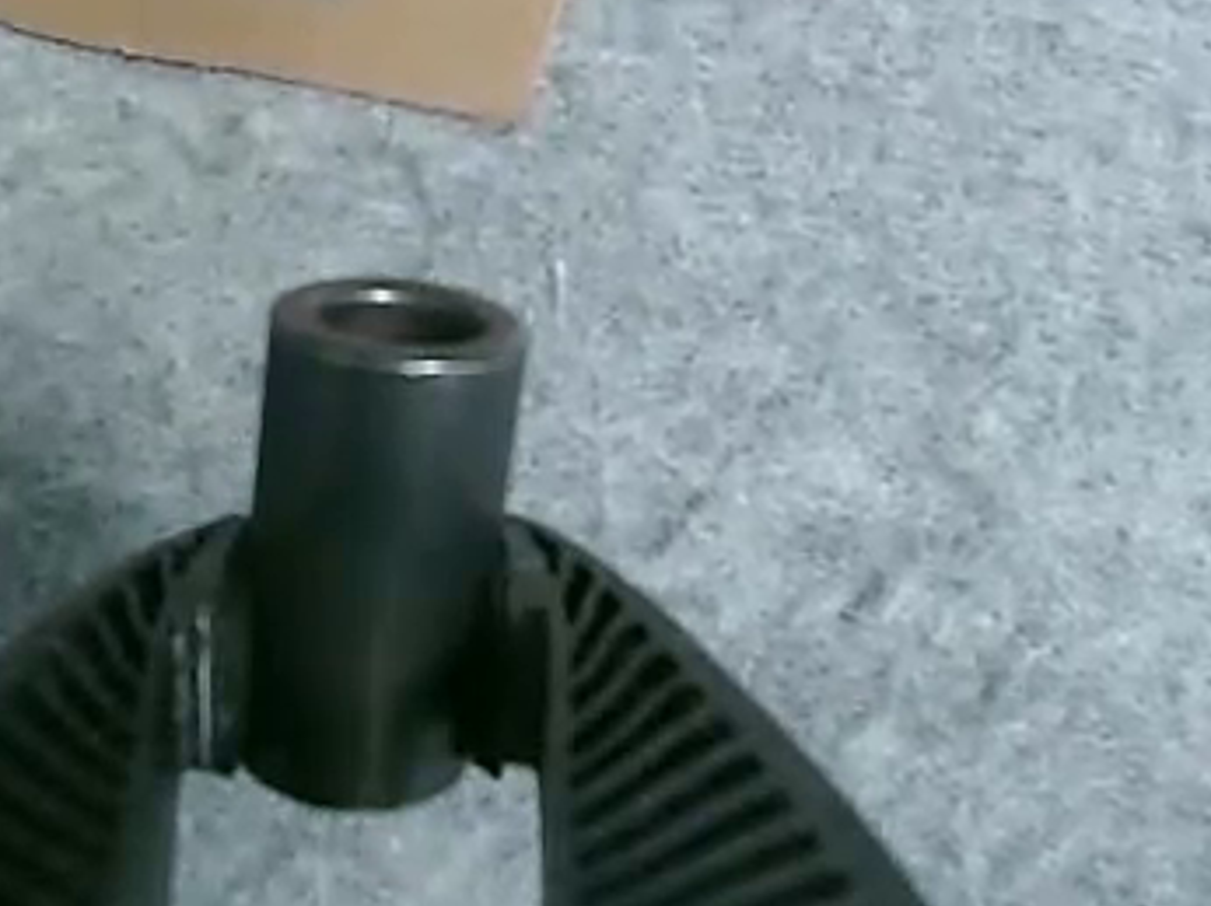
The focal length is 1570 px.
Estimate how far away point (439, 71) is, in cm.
25.0
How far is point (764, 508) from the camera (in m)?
0.221
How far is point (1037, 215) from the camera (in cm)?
26.7
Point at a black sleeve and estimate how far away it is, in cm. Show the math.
Location: (390, 477)
Edge pixels: (343, 805), (406, 277)
Apparent span = sqrt((406 - 343)**2 + (805 - 277)**2) = 532 px
True span ~ 3.9 cm
Depth = focal length * true span / apparent span = 1570 * 3.9 / 532 = 11.5 cm
